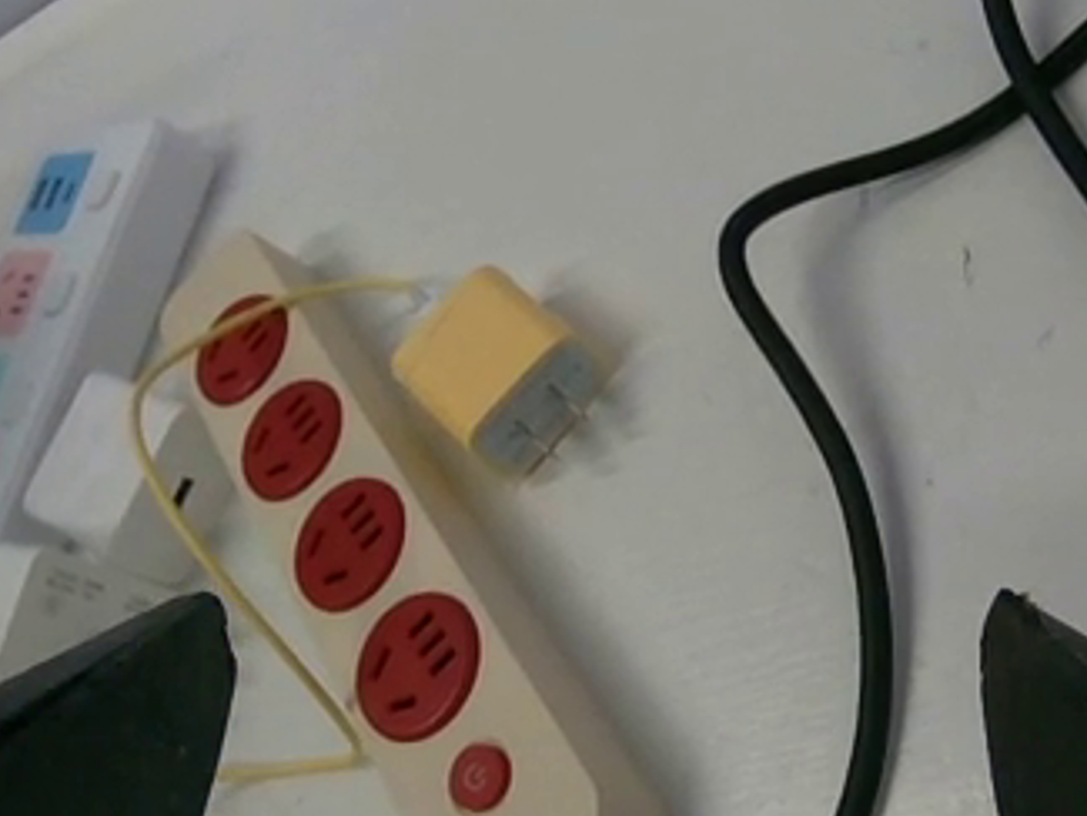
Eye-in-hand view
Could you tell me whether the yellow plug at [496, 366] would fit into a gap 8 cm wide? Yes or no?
yes
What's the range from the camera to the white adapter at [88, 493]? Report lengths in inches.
16.1
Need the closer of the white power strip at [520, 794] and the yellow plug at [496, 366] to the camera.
white power strip
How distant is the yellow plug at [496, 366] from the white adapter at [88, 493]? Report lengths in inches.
6.1
